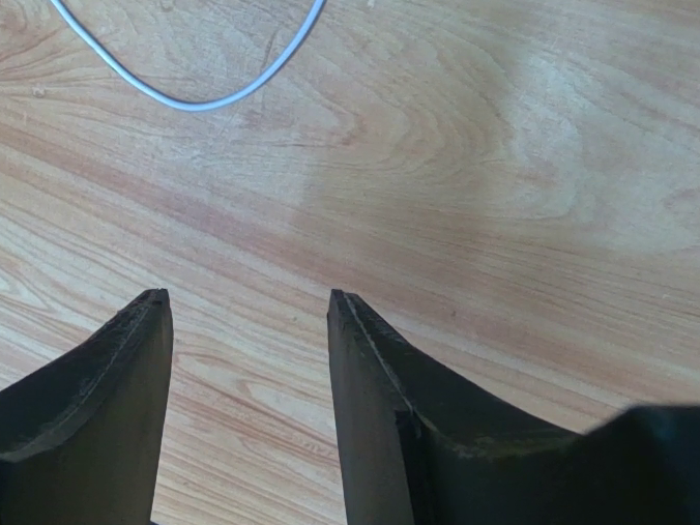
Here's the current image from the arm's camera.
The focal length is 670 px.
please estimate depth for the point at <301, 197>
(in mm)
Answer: Roughly 190 millimeters from the viewpoint.
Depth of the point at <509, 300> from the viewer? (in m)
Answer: It's 0.191 meters away.
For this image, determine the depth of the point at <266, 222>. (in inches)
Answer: I'd say 7.6 inches.
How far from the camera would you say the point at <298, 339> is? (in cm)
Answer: About 20.7 centimeters.
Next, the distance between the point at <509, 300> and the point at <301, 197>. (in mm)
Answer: About 64 millimeters, straight-line.
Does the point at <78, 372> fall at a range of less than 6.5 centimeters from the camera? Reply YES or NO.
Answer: NO
